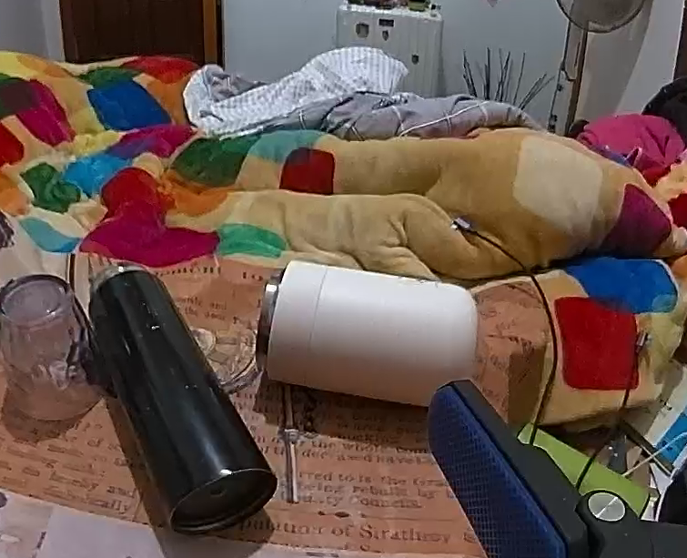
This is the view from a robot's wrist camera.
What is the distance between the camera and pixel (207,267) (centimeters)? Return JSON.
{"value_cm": 60.1}
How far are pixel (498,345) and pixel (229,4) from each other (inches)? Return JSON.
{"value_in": 76.1}
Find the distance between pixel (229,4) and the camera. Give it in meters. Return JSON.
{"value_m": 1.967}
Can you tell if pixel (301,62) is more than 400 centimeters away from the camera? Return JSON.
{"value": false}
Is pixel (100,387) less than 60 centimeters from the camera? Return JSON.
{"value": true}
